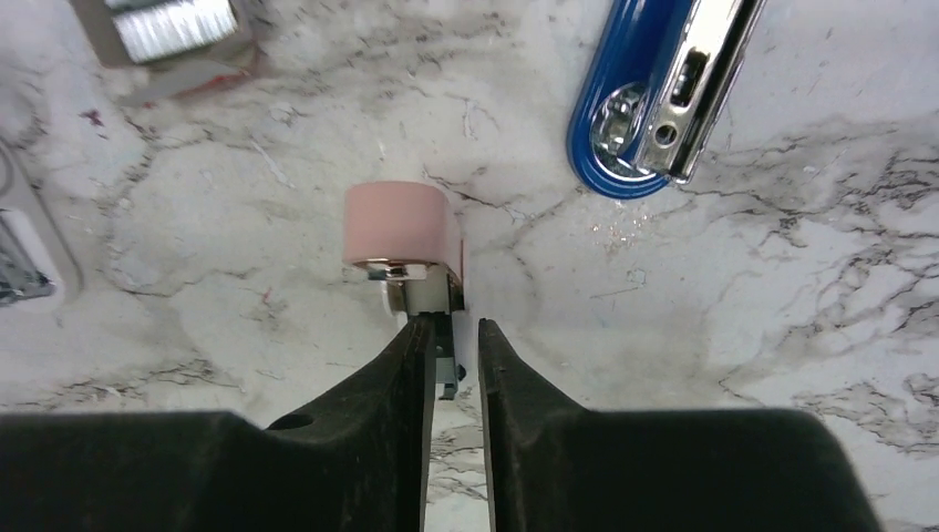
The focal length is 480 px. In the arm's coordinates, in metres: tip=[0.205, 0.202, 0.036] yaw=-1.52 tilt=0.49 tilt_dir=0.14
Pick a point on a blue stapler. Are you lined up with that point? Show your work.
Blue stapler: pixel (673, 43)
Where the gripper would land: (457, 317)
Error right in the picture ≈ 0.055 m
Error up in the picture ≈ 0.079 m
Picture right, in the arm's axes = (cos(yaw), sin(yaw)) = (cos(-1.52), sin(-1.52)) = (0.051, -0.999)
Picture up, in the arm's axes = (-sin(yaw), cos(yaw)) = (0.999, 0.051)
Move = error right × picture right + error up × picture up = 0.055 × (0.051, -0.999) + 0.079 × (0.999, 0.051) = (0.082, -0.051) m
Goal = tip + move = (0.205, 0.202) + (0.082, -0.051) = (0.287, 0.151) m
Length of the move = √(0.082² + (-0.051)²) = 0.097 m
Lined up (within 0.02 m)? 0.097 ≥ 0.02, so no
